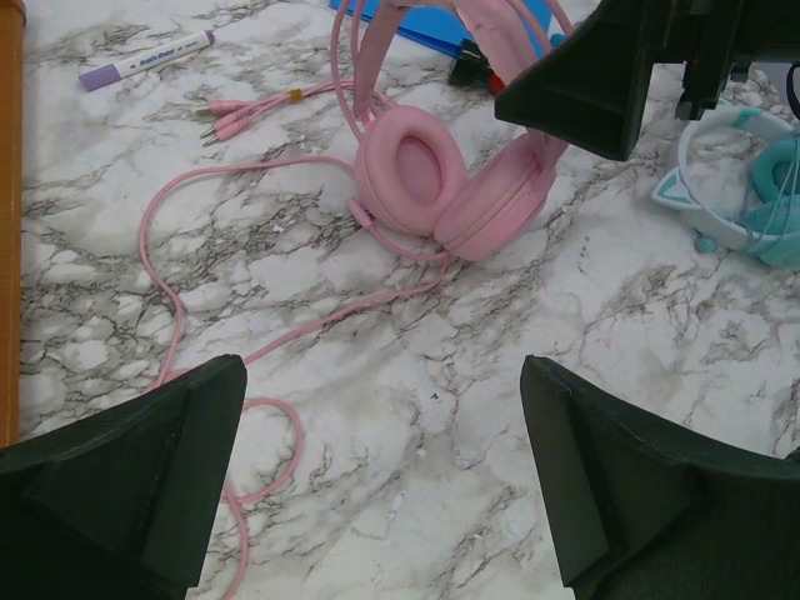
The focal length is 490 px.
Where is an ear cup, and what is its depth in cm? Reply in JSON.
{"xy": [409, 163], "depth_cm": 41.0}
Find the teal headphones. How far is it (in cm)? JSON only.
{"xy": [765, 231], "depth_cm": 47.9}
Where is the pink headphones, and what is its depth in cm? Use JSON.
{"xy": [418, 188], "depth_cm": 41.1}
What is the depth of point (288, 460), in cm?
37.1
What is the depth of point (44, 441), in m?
0.08
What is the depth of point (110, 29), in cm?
44.3
